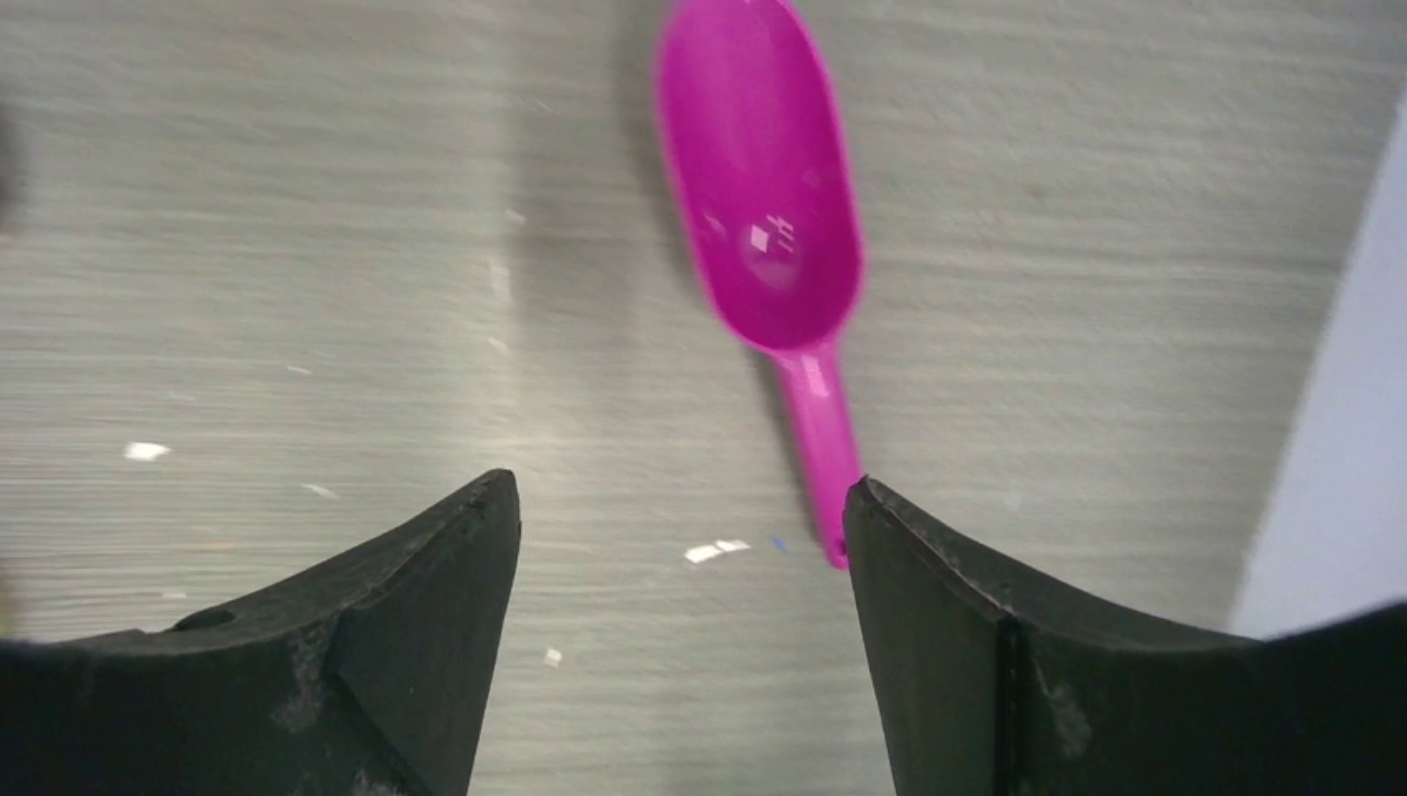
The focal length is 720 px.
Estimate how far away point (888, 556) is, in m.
0.117
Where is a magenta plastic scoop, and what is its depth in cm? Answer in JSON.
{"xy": [749, 120], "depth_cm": 23.7}
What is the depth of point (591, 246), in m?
0.280
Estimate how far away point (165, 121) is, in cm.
24.8
